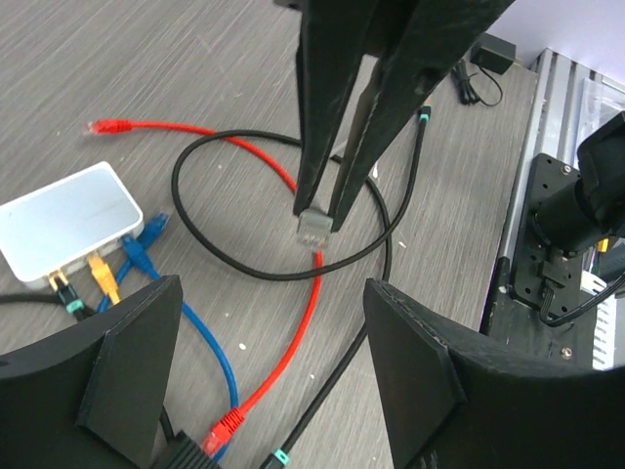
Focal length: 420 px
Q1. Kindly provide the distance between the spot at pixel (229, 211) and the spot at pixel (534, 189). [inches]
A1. 13.4 in

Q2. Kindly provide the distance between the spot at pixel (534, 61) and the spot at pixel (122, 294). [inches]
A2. 25.9 in

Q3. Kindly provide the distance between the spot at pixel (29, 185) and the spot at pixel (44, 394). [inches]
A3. 14.1 in

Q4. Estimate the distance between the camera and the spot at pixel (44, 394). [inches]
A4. 2.4 in

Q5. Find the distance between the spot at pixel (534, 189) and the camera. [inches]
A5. 19.2 in

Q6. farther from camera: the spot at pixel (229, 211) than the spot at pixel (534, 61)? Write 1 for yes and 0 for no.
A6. 0

